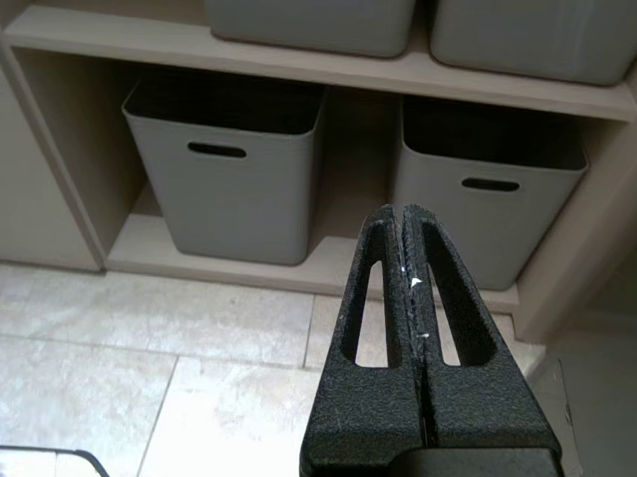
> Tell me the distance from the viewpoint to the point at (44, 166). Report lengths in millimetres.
I'd say 675 mm.
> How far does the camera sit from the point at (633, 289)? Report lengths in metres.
I'd estimate 0.541 m.
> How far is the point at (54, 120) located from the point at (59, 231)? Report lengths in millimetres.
Around 204 mm.
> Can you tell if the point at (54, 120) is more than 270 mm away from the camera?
Yes.
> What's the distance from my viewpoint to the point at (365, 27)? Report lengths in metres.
Around 0.525 m.
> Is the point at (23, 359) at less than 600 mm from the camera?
No.
